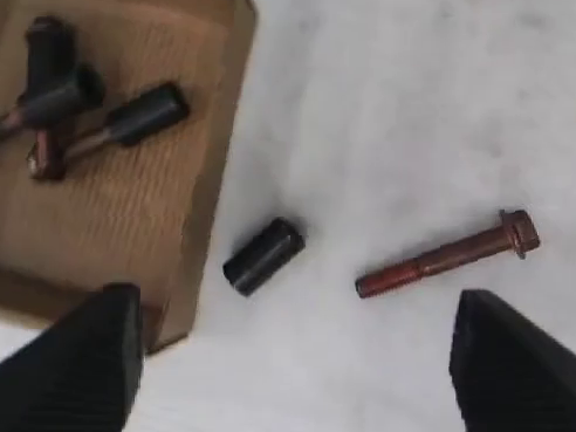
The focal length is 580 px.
Checking: how far is the loose sleeve at (264, 254) from my camera right now?
0.247m

the depth at pixel (486, 175)?
0.242m

How far into the scene is pixel (158, 350), counting from the camera?
0.244m

Which is farther from the spot the photo was taken from, pixel (25, 269) or pixel (441, 141)?
Pixel (25, 269)

